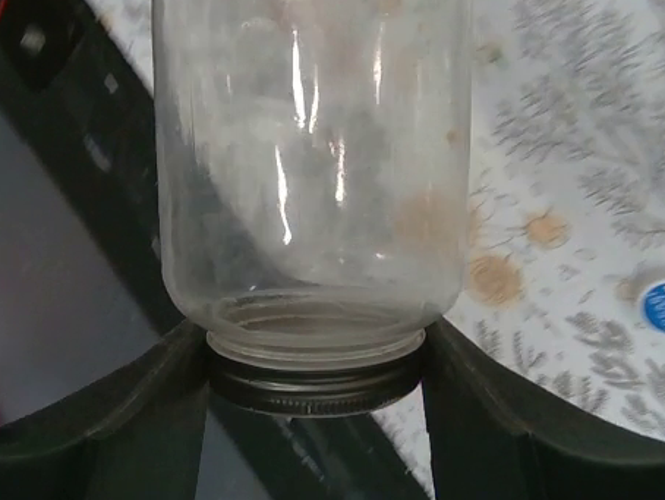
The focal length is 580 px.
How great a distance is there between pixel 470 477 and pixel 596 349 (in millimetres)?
225

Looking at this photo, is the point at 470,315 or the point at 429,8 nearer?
the point at 429,8

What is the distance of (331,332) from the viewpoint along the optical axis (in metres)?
0.113

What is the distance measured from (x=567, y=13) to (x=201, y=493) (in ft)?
1.392

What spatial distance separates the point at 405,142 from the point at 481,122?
0.195 metres

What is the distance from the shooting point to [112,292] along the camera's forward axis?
445 millimetres

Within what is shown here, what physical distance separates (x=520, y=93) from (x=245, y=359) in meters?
0.213

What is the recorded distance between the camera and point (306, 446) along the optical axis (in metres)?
0.395

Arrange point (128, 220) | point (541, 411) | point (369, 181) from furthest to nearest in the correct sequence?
point (128, 220) > point (369, 181) > point (541, 411)

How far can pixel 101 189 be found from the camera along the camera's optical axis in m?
0.418

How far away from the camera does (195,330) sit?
0.126 m

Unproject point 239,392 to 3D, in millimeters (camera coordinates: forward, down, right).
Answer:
(120, 30, -19)

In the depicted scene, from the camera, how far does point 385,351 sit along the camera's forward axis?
0.119m

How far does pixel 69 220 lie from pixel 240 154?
388 millimetres

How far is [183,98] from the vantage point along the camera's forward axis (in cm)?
10.7

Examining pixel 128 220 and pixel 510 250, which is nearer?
pixel 510 250

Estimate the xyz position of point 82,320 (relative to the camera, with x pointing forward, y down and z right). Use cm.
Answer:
(47.1, 5.8, -20.7)

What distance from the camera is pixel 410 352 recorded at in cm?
12.4

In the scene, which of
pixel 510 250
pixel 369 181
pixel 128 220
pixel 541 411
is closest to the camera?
pixel 541 411

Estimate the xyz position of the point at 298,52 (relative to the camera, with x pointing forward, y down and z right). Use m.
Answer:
(0.099, -0.034, -0.006)

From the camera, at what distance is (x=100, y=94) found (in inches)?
15.52

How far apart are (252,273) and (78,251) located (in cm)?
38.7

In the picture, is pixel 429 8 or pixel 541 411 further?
pixel 429 8
